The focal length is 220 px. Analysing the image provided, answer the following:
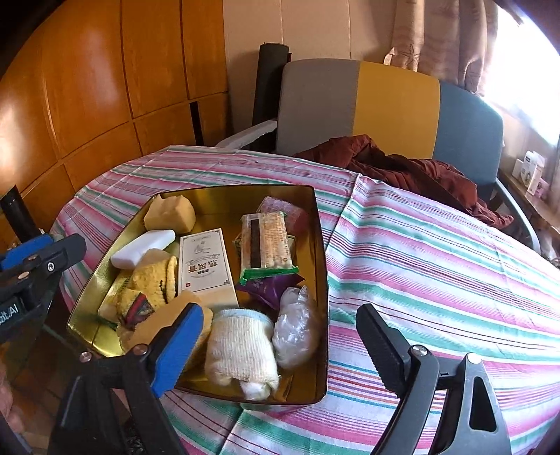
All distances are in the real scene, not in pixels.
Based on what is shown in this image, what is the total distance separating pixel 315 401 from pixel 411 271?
0.220 m

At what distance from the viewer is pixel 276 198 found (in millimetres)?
315

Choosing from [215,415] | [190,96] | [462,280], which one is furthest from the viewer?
[190,96]

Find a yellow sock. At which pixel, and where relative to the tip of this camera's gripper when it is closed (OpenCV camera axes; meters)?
[150,284], offset (-0.113, -0.002, 0.034)

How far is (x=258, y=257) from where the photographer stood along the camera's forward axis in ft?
0.677

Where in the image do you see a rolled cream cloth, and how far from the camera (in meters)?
[242, 350], 0.142 meters

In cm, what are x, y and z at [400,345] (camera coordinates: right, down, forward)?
(4.9, 4.0, 7.0)

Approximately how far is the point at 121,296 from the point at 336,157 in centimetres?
58.0

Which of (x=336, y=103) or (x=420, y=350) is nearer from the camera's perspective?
(x=420, y=350)

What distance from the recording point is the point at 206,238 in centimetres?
23.3

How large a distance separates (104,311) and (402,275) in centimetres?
38.3

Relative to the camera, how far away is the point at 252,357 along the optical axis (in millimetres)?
138

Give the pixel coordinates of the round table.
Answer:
(437,252)

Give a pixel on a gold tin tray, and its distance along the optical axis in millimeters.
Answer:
[319, 245], 230 millimeters

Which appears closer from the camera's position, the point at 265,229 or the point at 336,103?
the point at 265,229

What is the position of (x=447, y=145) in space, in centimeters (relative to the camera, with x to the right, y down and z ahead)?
(72.8, -42.9, 63.8)

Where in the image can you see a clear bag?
(298,327)

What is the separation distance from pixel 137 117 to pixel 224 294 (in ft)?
3.369

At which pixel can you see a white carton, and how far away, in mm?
(205, 267), 197 mm

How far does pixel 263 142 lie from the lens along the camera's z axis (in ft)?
3.368

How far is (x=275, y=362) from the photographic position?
0.483 ft

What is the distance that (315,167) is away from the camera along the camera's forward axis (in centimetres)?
47.9

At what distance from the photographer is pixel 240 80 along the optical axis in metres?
1.118
